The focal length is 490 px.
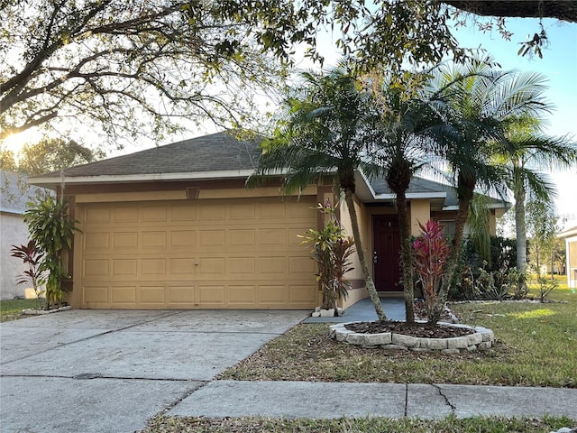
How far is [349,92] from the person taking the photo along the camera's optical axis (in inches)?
246

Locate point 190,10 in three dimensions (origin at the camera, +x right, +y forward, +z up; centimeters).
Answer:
(-86, 428, 181)

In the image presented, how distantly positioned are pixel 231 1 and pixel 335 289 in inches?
238

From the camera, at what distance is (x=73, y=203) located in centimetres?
1105

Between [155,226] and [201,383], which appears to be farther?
[155,226]

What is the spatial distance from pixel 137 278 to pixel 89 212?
1.94 m

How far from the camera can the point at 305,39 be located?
4508 millimetres

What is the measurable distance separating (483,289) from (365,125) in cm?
842

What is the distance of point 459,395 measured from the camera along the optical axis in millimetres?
4133

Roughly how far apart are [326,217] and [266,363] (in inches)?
194

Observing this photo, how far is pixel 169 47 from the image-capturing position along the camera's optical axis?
951 centimetres

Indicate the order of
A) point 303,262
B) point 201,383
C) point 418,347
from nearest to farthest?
point 201,383 → point 418,347 → point 303,262

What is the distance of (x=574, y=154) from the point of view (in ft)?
25.5

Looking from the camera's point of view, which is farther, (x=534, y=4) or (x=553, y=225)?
(x=553, y=225)

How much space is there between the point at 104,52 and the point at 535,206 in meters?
8.91

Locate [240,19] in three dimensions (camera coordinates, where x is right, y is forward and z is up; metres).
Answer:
(-0.45, 4.49, 1.82)

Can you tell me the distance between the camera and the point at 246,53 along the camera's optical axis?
28.1ft

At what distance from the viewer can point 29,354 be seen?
6.18m

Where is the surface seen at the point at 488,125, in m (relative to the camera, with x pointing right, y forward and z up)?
(2.50, 6.09, 1.14)

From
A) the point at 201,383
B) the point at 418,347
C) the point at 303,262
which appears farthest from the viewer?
the point at 303,262

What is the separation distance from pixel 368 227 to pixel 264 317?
20.3ft

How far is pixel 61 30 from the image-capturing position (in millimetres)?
8297

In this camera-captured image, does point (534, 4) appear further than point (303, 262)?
No
